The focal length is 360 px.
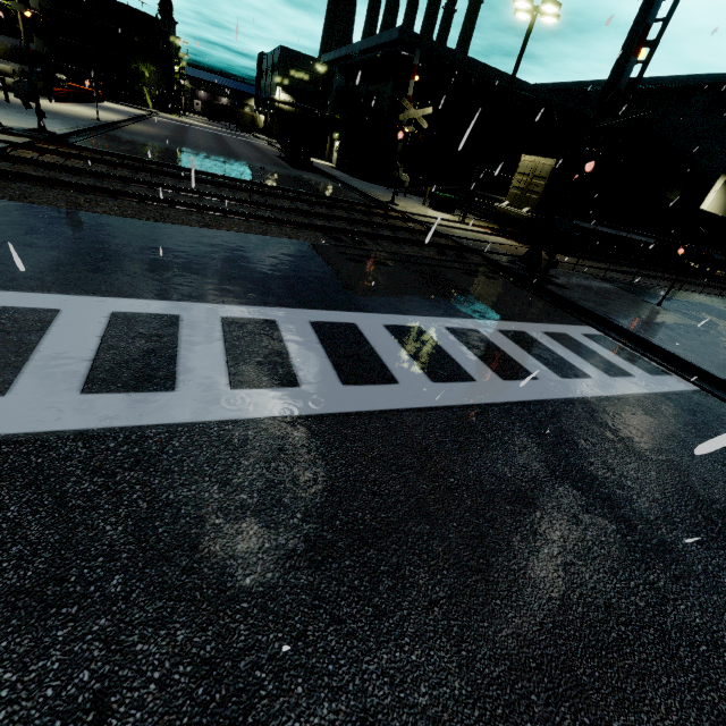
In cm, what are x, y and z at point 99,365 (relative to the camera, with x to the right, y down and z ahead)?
(-291, 3, 400)

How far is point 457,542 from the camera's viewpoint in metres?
3.13

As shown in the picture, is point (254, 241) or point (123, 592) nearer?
point (123, 592)

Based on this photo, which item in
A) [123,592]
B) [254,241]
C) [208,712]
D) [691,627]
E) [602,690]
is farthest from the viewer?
[254,241]

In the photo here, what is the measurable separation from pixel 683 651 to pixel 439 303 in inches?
271

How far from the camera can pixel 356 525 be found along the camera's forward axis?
3045mm

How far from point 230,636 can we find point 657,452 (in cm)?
579

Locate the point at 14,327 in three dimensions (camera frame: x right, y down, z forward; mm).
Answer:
(-4073, -417, 4238)

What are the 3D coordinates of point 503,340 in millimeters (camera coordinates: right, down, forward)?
(2879, -455, 7461)

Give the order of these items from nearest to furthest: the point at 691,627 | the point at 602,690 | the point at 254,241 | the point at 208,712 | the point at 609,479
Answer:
the point at 208,712, the point at 602,690, the point at 691,627, the point at 609,479, the point at 254,241

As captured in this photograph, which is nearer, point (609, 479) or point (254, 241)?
point (609, 479)

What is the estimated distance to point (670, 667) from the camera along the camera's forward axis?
264 centimetres

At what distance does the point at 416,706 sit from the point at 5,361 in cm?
476

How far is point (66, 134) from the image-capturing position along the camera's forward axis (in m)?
16.3

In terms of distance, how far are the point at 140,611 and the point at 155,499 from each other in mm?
817

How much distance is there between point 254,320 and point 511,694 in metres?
5.16

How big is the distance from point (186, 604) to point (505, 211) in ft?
76.6

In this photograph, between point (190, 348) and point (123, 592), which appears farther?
point (190, 348)

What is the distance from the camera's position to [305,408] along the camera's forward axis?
4184mm

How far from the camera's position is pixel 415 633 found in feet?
8.04

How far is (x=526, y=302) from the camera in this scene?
34.5 ft

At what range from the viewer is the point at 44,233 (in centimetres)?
679

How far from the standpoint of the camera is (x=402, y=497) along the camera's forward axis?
341 centimetres
